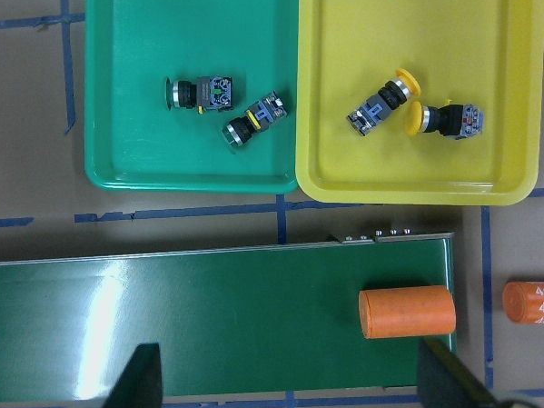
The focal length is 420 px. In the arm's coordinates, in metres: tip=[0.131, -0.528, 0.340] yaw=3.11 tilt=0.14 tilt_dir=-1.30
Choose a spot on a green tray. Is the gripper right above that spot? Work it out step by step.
Green tray: at (153, 30)
Going straight down, the gripper lands at: (279, 259)
Error right in the picture ≈ -0.140 m
Error up in the picture ≈ 0.263 m
Picture right, in the arm's axes = (cos(yaw), sin(yaw)) = (cos(3.11), sin(3.11)) = (-1.000, 0.032)
Picture up, in the arm's axes = (-sin(yaw), cos(yaw)) = (-0.032, -1.000)
Move = error right × picture right + error up × picture up = -0.140 × (-1.000, 0.032) + 0.263 × (-0.032, -1.000) = (0.132, -0.267) m
Target = tip + move = (0.131, -0.528) + (0.132, -0.267) = (0.263, -0.795) m
Length of the move = √(0.132² + (-0.267)²) = 0.298 m
Lined up (within 0.02 m)? 0.298 ≥ 0.02, so no
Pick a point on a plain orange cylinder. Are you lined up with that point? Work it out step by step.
Plain orange cylinder: at (401, 312)
Going straight down, the gripper lands at: (279, 259)
Error right in the picture ≈ 0.117 m
Error up in the picture ≈ -0.051 m
Picture right, in the arm's axes = (cos(yaw), sin(yaw)) = (cos(3.11), sin(3.11)) = (-1.000, 0.032)
Picture up, in the arm's axes = (-sin(yaw), cos(yaw)) = (-0.032, -1.000)
Move = error right × picture right + error up × picture up = 0.117 × (-1.000, 0.032) + (-0.051) × (-0.032, -1.000) = (-0.115, 0.055) m
Target = tip + move = (0.131, -0.528) + (-0.115, 0.055) = (0.016, -0.473) m
Length of the move = √((-0.115)² + 0.055²) = 0.127 m
Lined up (within 0.02 m)? 0.127 ≥ 0.02, so no
